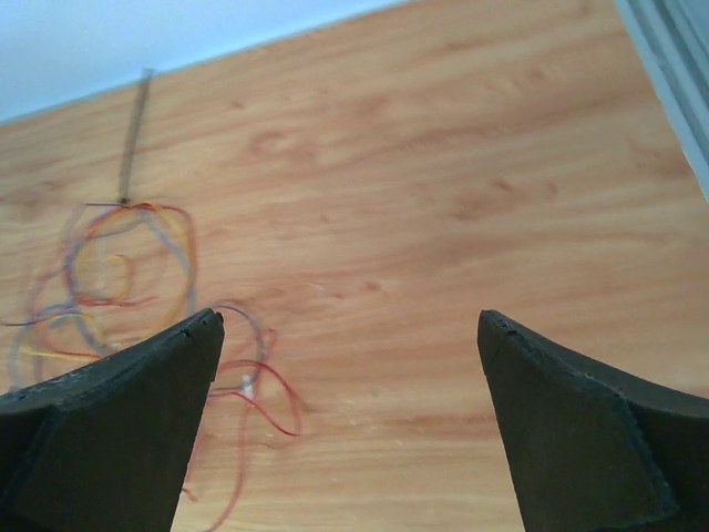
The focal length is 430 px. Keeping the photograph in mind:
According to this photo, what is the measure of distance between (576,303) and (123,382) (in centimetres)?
31.6

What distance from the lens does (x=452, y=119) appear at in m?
0.411

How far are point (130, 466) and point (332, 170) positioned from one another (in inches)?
14.24

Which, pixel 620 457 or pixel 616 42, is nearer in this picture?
pixel 620 457

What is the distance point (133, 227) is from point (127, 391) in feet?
1.401

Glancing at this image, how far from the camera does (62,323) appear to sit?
44.3 cm

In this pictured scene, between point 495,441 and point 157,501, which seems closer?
point 157,501

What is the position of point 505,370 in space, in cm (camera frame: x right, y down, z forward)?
(4.5, 3.1, 12.5)

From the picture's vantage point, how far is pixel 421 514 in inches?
11.58

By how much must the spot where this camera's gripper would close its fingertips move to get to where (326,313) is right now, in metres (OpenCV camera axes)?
(-0.015, 0.023, 0.221)

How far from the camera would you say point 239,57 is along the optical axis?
527 mm

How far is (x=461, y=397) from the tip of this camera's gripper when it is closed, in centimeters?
20.4

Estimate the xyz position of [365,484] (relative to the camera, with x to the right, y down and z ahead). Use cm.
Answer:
(1.0, 16.1, 31.1)

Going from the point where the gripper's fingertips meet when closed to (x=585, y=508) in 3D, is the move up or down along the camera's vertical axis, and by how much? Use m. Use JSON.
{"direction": "down", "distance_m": 0.028}

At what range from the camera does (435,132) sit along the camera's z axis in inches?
16.13

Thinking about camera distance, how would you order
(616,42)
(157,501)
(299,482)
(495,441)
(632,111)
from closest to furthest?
(157,501)
(495,441)
(299,482)
(632,111)
(616,42)

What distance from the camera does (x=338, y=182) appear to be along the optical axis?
41.8 centimetres

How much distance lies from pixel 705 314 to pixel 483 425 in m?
0.171

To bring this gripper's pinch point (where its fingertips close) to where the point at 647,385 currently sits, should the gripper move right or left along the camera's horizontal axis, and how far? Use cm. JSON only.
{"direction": "right", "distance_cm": 6.6}

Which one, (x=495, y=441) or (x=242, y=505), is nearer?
(x=495, y=441)

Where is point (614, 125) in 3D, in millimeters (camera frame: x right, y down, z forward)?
(225, -117, 364)

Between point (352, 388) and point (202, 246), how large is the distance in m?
0.211

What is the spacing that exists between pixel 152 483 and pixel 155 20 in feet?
1.876

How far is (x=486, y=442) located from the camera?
300mm

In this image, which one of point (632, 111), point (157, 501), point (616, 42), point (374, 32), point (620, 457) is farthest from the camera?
point (374, 32)

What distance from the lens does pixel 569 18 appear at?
419mm

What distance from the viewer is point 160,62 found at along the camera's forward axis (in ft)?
1.868
